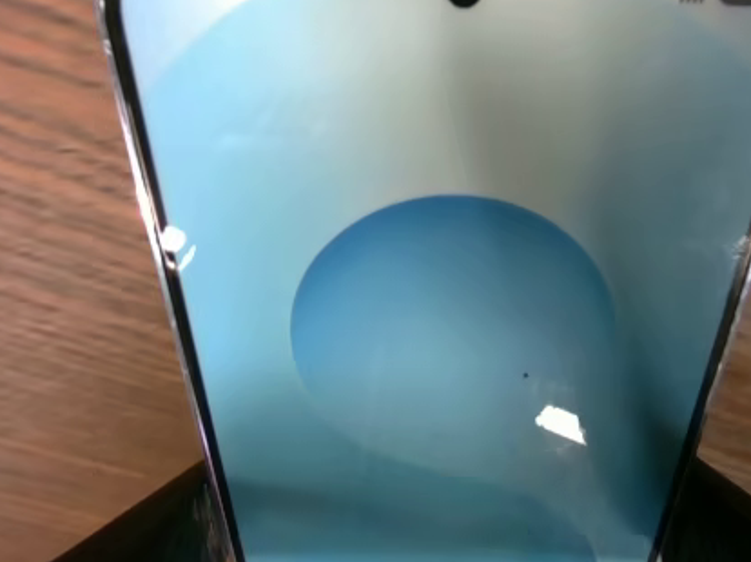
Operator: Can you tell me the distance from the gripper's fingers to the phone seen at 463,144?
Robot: 6 centimetres
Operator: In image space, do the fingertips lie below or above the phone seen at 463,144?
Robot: below
